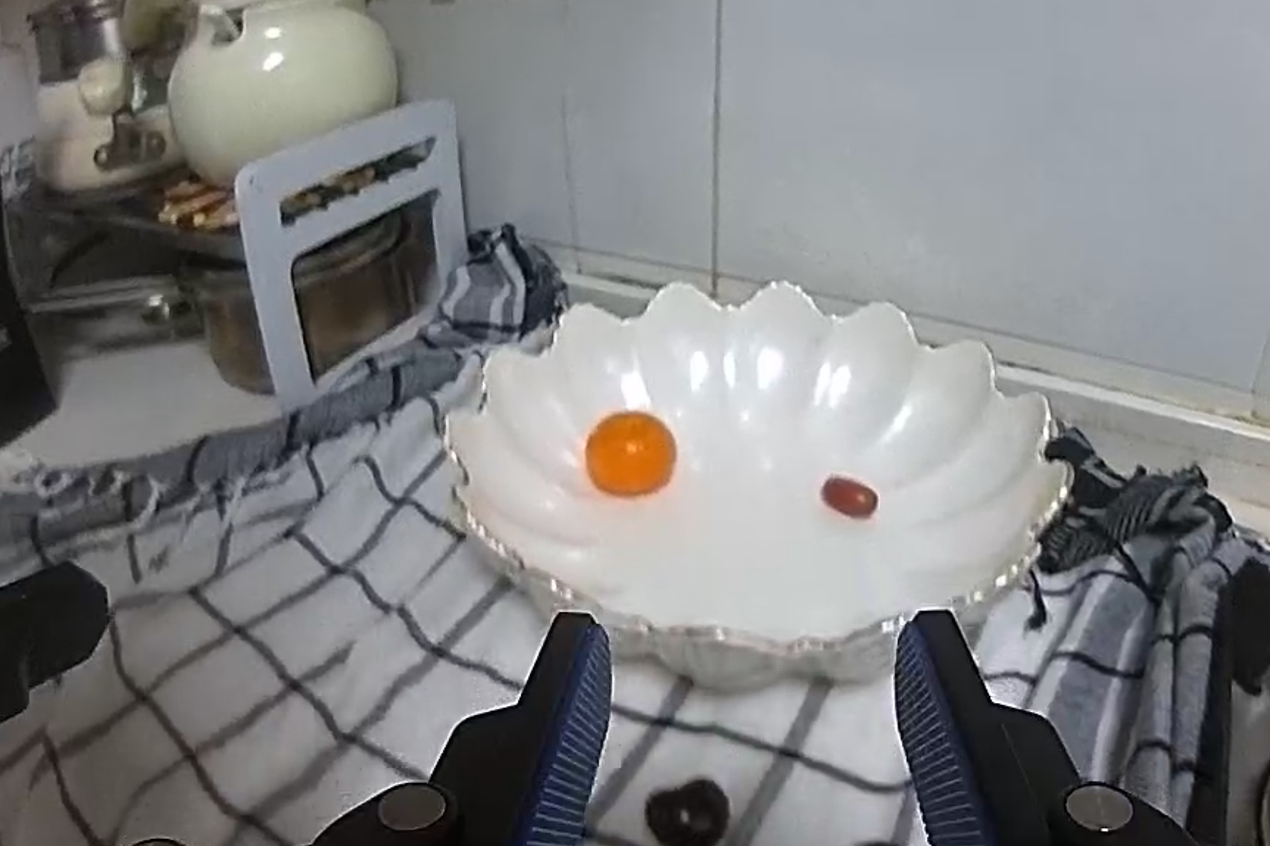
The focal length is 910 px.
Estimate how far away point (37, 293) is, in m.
0.54
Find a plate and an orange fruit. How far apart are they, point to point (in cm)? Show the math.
Plate: pixel (735, 577), depth ≈ 40.8 cm
Orange fruit: pixel (629, 458), depth ≈ 44.5 cm
Difference in the image plane ≈ 7.4 cm
Depth difference = 44.5 - 40.8 = 3.7 cm
Distance = √(difference in the image plane² + depth difference²) = √(7.4² + 3.7²) = 8.3 cm
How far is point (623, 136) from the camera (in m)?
0.56
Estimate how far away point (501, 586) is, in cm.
40.4
